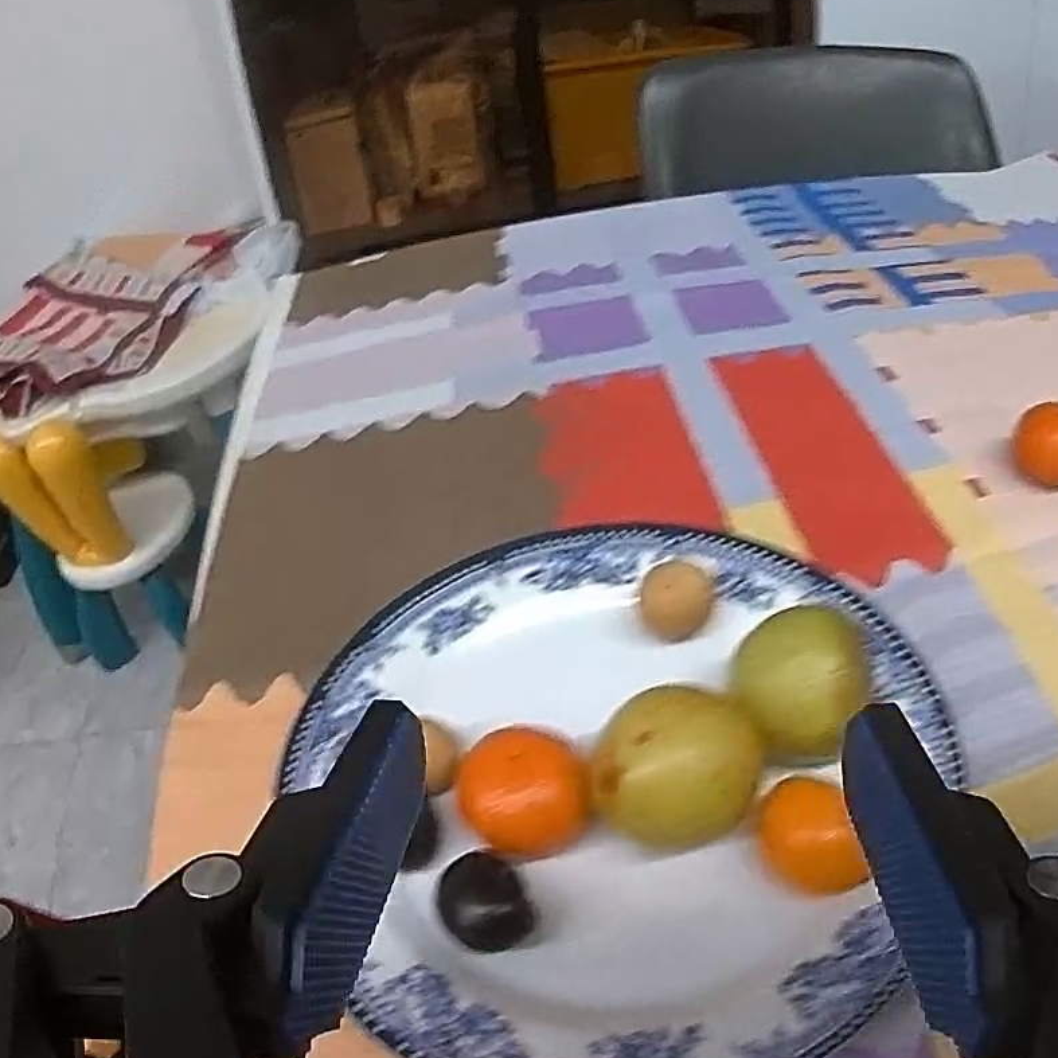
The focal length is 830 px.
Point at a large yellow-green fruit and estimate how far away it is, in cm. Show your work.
Location: (676, 766)
Edge pixels: (649, 846), (701, 689)
Apparent size = sqrt((701 - 649)^2 + (846 - 689)^2) = 165 px
Physical size ≈ 4.5 cm
Distance = focal length * physical size / apparent size = 830 * 4.5 / 165 = 22.6 cm
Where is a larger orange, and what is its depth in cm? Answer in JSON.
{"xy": [1057, 438], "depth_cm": 32.8}
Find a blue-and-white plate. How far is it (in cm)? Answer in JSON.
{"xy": [668, 984], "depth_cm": 19.9}
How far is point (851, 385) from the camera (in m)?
0.417
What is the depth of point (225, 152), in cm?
130.9
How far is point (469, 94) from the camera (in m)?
1.178
